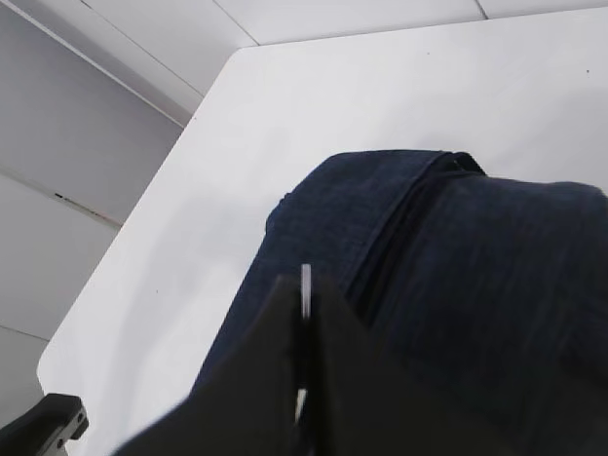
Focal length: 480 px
depth margin pixel 9,128 over pixel 239,86 - 39.7 cm
estimated 3D distance, pixel 9,128 to pixel 239,86 - 73.4 cm
lens-to-pixel 351,121 distance - 52.6 cm
pixel 121,60 range from camera - 121.1 cm
pixel 68,374 depth from viewpoint - 74.1 cm
